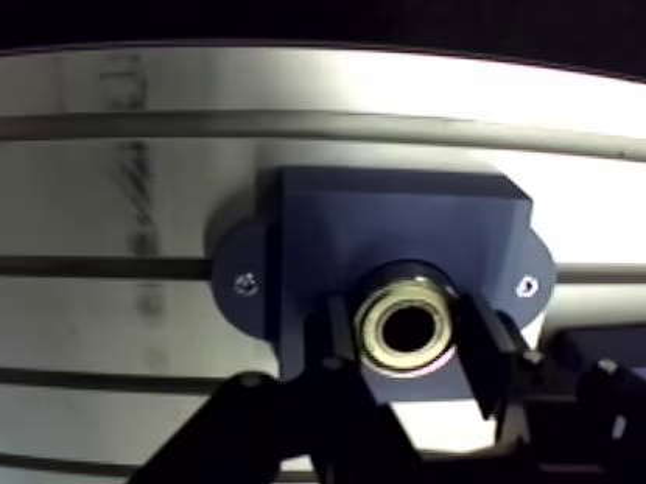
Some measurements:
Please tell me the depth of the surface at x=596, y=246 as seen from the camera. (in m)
about 0.208 metres
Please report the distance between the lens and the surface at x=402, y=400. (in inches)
about 7.8 inches
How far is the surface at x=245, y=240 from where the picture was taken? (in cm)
about 18.8 centimetres
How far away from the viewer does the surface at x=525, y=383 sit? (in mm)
about 125 millimetres
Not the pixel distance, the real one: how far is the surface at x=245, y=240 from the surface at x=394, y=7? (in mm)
about 88 millimetres
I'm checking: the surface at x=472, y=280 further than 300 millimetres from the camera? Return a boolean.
false
